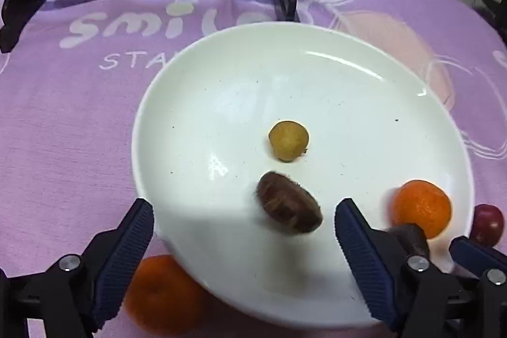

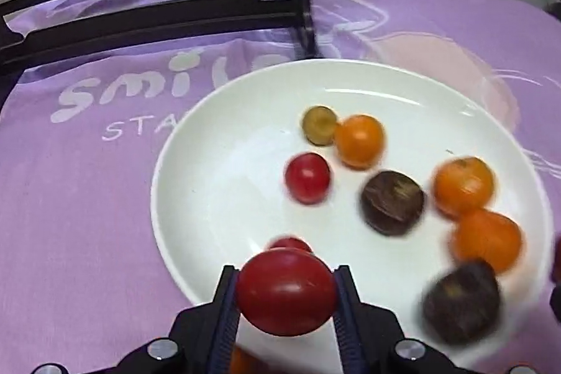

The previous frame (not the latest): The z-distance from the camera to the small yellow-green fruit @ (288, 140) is 0.20 m.
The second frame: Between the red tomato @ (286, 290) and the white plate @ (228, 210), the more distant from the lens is the white plate.
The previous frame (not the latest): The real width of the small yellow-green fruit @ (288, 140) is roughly 0.03 m.
